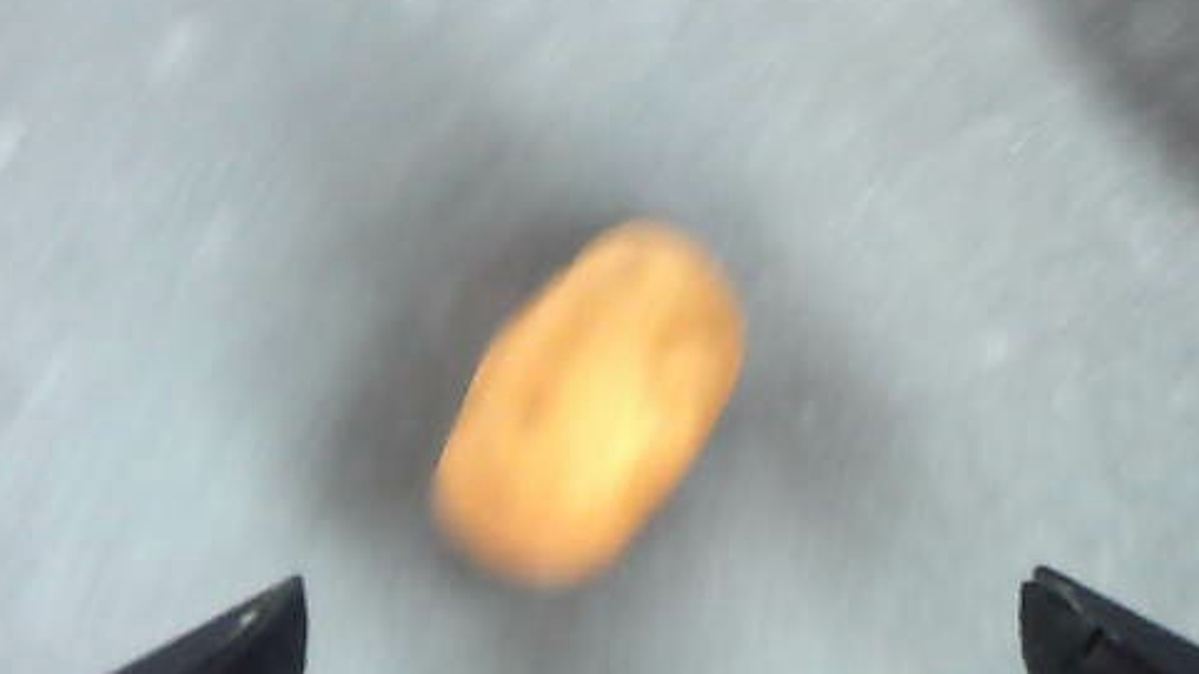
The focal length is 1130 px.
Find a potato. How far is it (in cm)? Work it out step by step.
Location: (595, 401)
Opposite edges: (498, 331), (680, 477)
Apparent span = √((680 − 498)² + (477 − 331)²) = 233 px
True span ≈ 6.0 cm
Distance from the camera = focal length × true span ÷ apparent span = 1130 × 6.0 ÷ 233 = 29.1 cm
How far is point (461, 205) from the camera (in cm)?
35.8
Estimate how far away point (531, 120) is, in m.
0.365
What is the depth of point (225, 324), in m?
0.351
